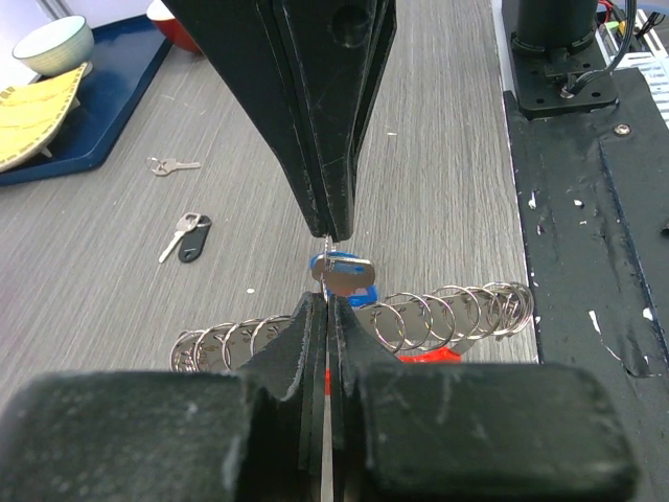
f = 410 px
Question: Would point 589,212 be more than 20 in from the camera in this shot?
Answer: no

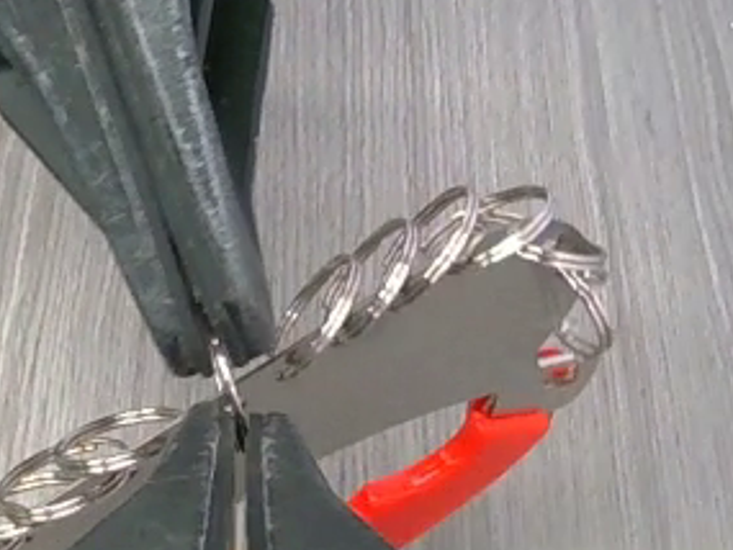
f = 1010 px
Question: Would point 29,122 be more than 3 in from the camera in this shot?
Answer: yes

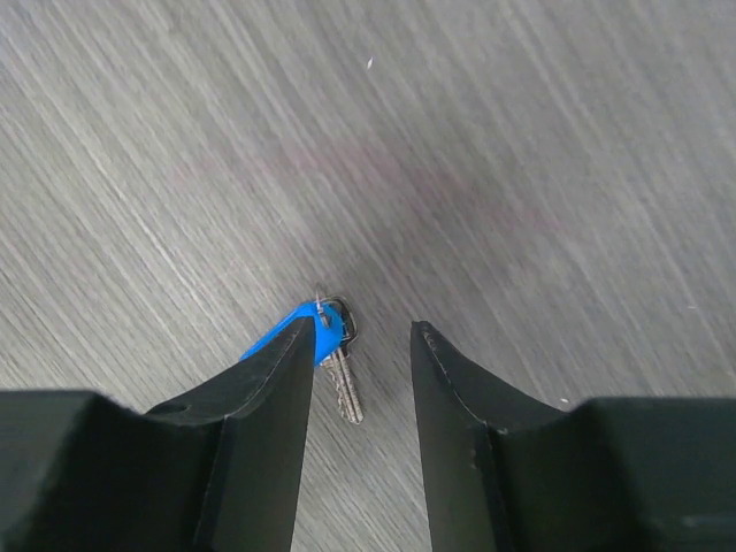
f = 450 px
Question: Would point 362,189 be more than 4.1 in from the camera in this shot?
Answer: yes

